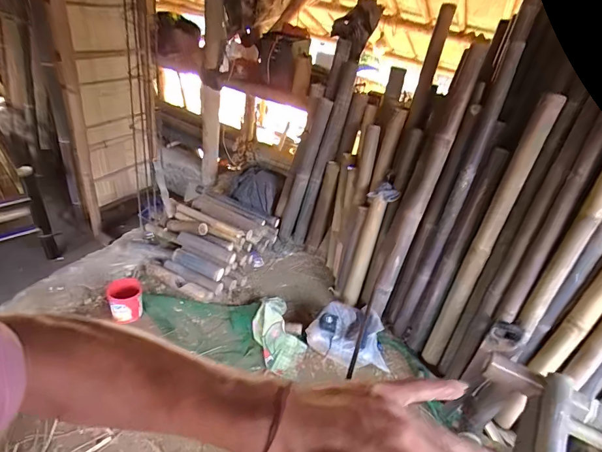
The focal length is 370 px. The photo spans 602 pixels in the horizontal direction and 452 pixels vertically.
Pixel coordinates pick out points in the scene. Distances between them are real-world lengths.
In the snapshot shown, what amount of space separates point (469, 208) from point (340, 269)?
779 millimetres

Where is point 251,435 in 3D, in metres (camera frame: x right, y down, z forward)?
(-0.030, 0.128, 0.223)

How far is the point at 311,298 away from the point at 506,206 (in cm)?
106.2

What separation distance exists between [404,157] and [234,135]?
4.743 ft

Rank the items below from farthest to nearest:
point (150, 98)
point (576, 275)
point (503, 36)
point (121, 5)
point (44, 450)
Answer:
point (150, 98), point (121, 5), point (503, 36), point (576, 275), point (44, 450)

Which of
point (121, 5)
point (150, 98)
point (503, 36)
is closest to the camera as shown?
point (503, 36)

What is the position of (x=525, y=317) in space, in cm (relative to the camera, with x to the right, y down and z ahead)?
(86.0, 35.1, 139.8)

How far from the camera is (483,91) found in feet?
5.24

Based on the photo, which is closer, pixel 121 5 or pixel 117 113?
pixel 121 5

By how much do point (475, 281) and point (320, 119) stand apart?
1.18 m

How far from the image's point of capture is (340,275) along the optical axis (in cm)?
208.8

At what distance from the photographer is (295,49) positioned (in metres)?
2.28

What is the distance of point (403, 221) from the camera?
69.68 inches

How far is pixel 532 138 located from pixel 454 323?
843 mm

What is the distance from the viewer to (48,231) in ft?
7.13

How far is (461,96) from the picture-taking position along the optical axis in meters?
1.62

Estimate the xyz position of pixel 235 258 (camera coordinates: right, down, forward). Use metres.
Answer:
(-0.360, 0.181, 2.003)

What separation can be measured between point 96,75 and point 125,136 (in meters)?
0.41

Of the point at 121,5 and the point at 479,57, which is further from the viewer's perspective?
the point at 121,5

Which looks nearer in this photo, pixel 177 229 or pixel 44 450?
pixel 44 450

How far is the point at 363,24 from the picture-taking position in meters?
2.03

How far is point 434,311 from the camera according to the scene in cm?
172.0

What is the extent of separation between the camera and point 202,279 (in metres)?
1.87
